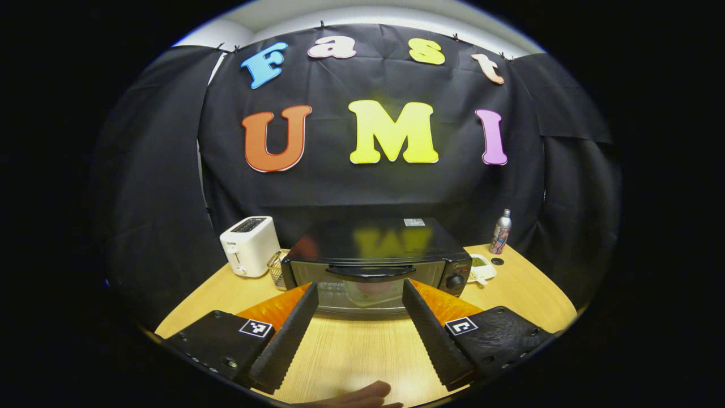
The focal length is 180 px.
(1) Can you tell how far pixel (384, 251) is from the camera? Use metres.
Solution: ~0.295 metres
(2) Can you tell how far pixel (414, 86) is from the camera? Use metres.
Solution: ~0.562 metres
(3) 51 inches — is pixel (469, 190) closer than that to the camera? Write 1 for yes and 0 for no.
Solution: 1
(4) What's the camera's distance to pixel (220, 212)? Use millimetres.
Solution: ~685 millimetres
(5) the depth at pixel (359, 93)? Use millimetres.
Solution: ~583 millimetres
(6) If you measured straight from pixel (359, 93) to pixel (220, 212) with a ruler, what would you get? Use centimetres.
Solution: ~86.6 centimetres
